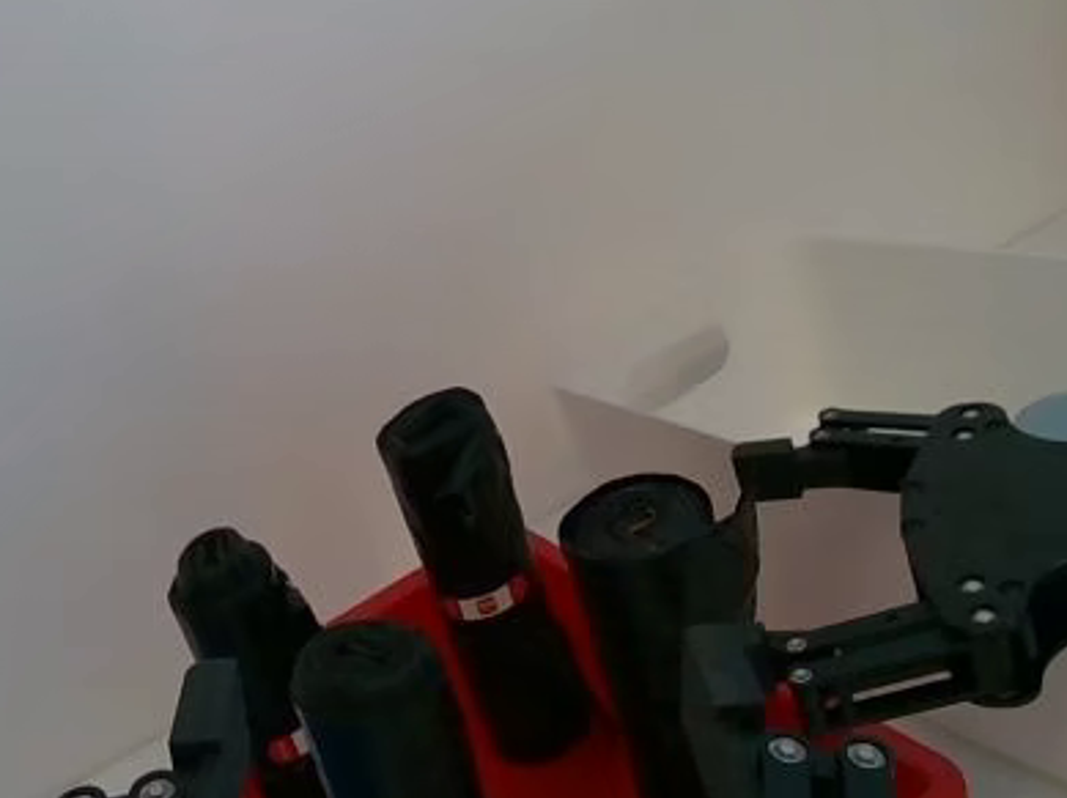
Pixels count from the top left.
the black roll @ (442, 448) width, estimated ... 4 cm
